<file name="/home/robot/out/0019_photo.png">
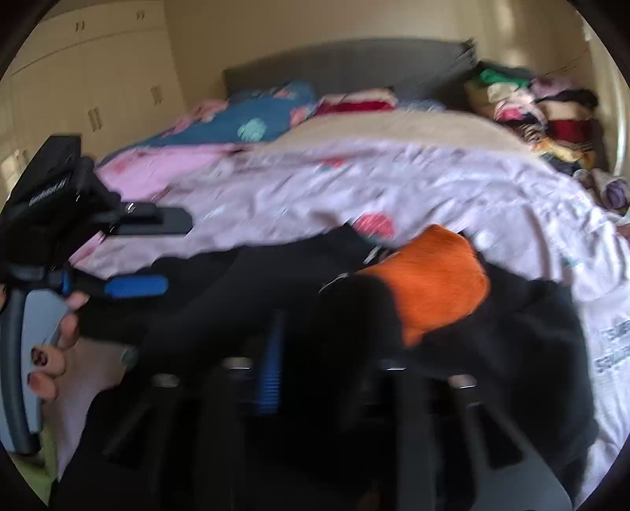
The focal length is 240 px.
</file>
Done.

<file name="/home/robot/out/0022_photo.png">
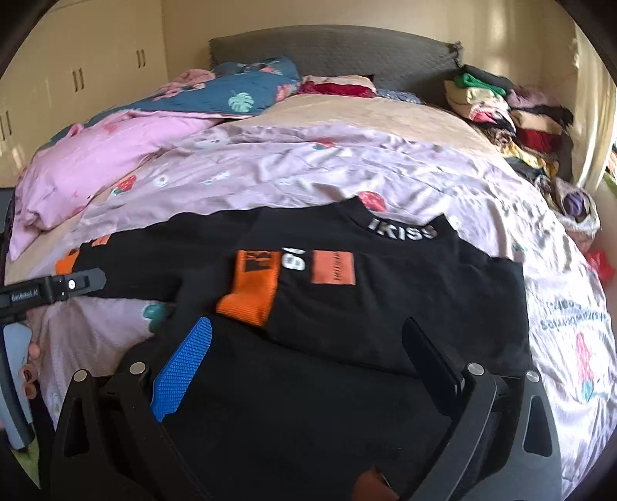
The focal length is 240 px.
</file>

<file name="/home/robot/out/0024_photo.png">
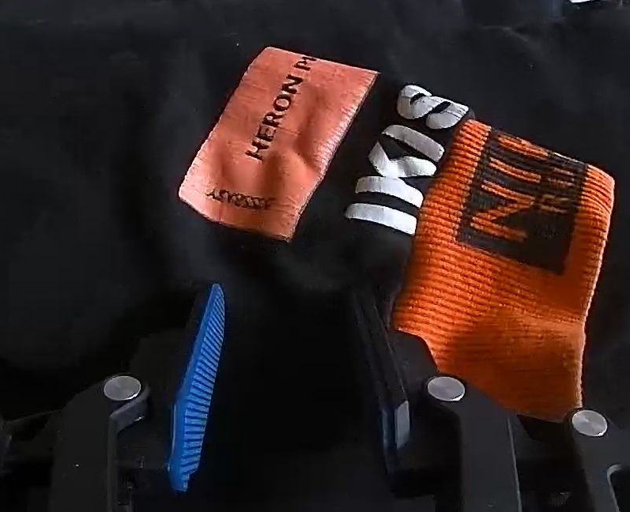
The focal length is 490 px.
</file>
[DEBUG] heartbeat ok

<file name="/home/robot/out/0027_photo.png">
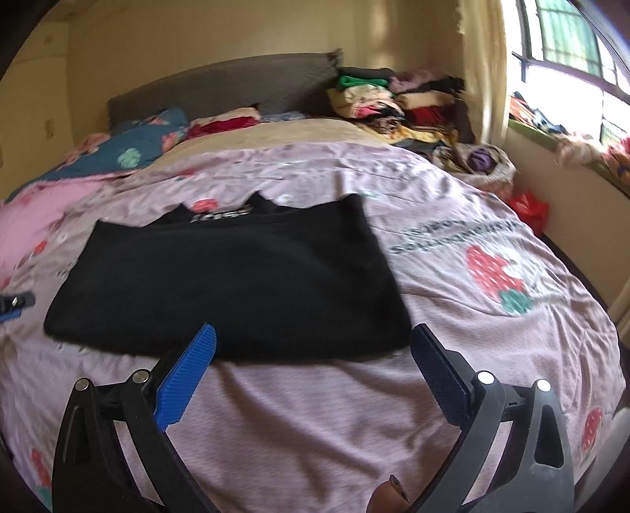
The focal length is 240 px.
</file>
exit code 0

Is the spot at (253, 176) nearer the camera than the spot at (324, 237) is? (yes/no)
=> no
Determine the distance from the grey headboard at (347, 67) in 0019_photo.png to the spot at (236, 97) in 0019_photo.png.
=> around 34.0 in
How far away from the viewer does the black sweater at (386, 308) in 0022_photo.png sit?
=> around 8.3 in
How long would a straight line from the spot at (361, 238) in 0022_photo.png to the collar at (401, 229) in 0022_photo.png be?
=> around 2.3 in
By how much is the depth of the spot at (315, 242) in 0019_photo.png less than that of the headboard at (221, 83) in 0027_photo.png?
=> 48.2 in
